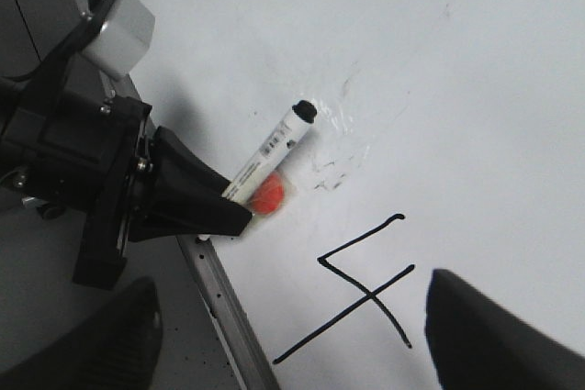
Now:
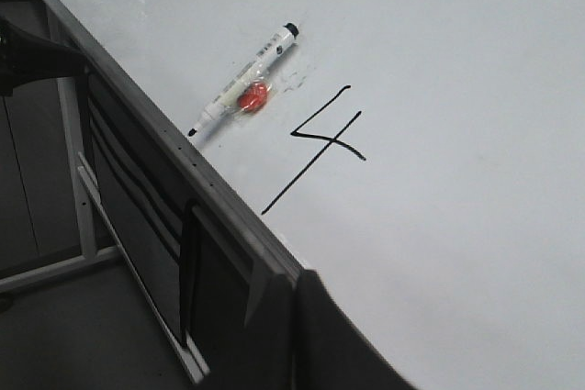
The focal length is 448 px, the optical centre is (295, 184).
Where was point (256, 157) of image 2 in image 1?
[274, 276]
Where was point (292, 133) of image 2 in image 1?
[320, 259]
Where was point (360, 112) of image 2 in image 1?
[412, 266]
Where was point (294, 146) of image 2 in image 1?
[321, 280]
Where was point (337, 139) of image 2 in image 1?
[377, 295]
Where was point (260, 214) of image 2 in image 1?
[272, 362]
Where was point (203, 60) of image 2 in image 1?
[219, 95]
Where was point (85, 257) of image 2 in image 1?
hidden
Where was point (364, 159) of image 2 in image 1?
[409, 345]
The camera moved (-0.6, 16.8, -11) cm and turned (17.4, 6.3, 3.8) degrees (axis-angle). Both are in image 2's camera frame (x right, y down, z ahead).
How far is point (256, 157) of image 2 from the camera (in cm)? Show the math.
Same point in image 1: (274, 276)
Lens distortion: small
Corrected for the turn = (274, 276) rotated by (-17.4, -6.3, -3.8) degrees = (230, 438)
Parallax in y = 438 - 157 = 281 px
Pixels from centre = 438 - 184 = 254 px
Depth = (focal length * move down - pixels from centre * move ahead) / parallax = (448 * 16.8 - 254 * (-11)) / 281 = (7526.4 - (-2794)) / 281 = 10320.4 / 281 = 36.7 cm
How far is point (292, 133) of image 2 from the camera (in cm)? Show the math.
Same point in image 1: (320, 259)
Lens distortion: small
Corrected for the turn = (320, 259) rotated by (-17.4, -6.3, -3.8) degrees = (281, 411)
Parallax in y = 411 - 133 = 278 px
Pixels from centre = 411 - 184 = 227 px
Depth = (focal length * move down - pixels from centre * move ahead) / parallax = (448 * 16.8 - 227 * (-11)) / 278 = (7526.4 - (-2497)) / 278 = 10023.4 / 278 = 36.1 cm
